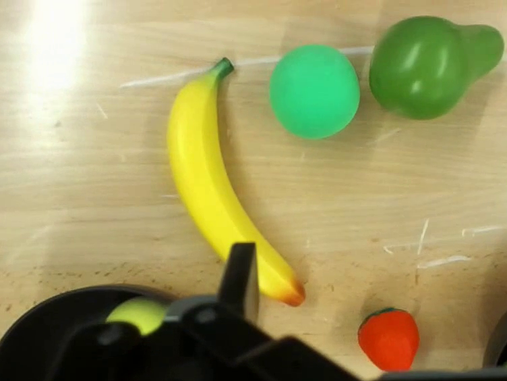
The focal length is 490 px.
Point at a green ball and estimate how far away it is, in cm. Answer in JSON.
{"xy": [314, 92], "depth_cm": 31.1}
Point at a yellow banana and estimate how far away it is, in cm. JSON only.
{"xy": [205, 183], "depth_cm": 34.1}
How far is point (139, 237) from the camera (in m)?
0.389
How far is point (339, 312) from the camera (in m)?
0.393
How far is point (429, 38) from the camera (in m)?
0.294
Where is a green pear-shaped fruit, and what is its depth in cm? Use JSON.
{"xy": [421, 67], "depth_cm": 29.6}
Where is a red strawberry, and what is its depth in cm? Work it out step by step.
Pixel: (390, 340)
Edge pixels: (357, 339), (419, 339)
Span in the image = 419 - 357 = 62 px
Actual span ≈ 4.7 cm
Depth = focal length * actual span / span in the image = 490 * 4.7 / 62 = 37.1 cm
